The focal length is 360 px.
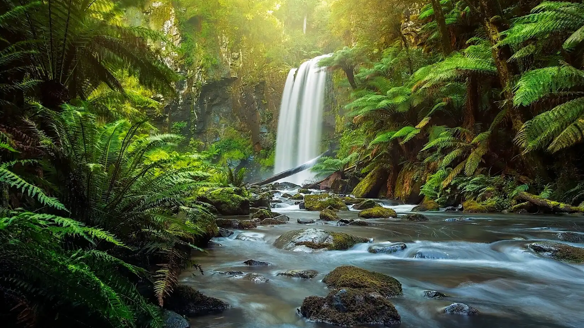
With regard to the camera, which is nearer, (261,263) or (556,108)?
(261,263)

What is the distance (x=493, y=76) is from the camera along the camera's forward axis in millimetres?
9261

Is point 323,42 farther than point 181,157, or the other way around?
point 323,42

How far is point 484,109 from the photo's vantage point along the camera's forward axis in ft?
32.0

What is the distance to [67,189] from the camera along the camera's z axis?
218cm

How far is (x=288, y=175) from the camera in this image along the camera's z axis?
1844cm

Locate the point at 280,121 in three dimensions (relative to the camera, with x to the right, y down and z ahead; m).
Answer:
(-0.77, -2.79, 23.73)

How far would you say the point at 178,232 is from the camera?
295 centimetres

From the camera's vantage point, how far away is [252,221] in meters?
6.92

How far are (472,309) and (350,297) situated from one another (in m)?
0.91

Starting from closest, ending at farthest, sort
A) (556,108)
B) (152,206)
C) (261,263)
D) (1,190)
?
(1,190) < (152,206) < (261,263) < (556,108)

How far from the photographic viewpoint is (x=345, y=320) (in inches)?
93.1

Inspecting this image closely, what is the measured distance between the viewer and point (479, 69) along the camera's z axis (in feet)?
26.3

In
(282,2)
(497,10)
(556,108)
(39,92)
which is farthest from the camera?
(282,2)

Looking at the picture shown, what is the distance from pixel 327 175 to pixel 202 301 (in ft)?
44.3

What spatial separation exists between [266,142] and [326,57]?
11826 mm

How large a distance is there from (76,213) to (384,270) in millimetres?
3080

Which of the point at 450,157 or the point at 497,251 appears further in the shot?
the point at 450,157

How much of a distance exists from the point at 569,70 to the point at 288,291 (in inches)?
245

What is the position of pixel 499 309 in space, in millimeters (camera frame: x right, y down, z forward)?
(1560, 1098, 2739)

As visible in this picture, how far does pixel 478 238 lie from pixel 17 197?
5.40 m

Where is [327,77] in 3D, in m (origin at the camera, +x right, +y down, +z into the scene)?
(2.05, -4.99, 20.88)

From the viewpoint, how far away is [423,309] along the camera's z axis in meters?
2.72
